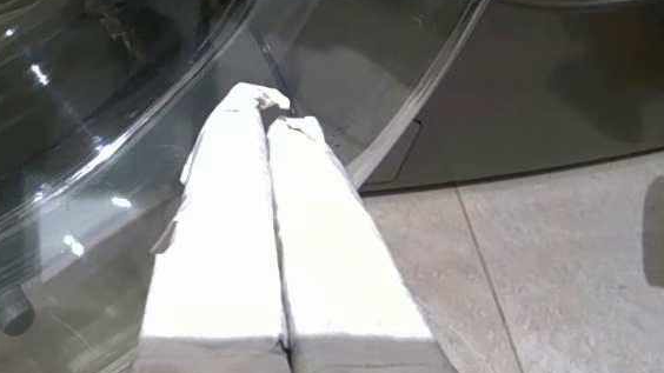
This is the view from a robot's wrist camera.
Report the depth value at the surface at (646,227).
Approx. 921 mm.

Report the depth value at the surface at (650,137).
Approx. 926 mm.

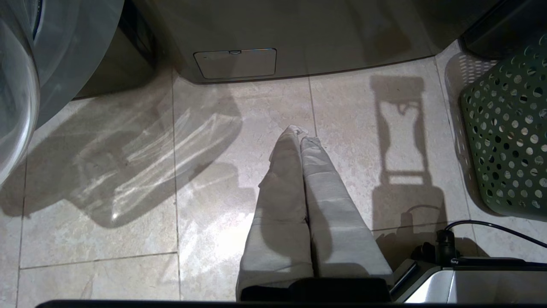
Report the depth value at the surface at (56,63).
Approx. 280 mm.

Report the depth value at the surface at (314,16).
Approx. 462 mm.

